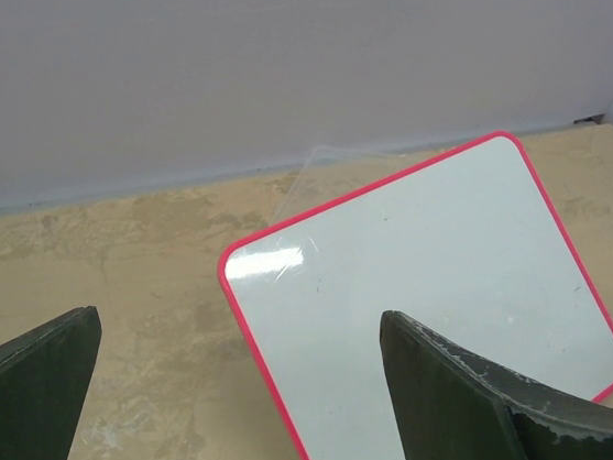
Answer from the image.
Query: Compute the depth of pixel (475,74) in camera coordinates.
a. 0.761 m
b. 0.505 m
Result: a
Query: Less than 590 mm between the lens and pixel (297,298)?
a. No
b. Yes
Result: b
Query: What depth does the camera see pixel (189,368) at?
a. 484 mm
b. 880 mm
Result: a
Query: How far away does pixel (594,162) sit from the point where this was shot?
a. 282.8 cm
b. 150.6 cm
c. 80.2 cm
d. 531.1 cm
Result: c
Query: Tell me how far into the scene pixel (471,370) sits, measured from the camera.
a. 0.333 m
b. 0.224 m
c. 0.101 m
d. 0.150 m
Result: c
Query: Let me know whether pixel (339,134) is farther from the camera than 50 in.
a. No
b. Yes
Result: a
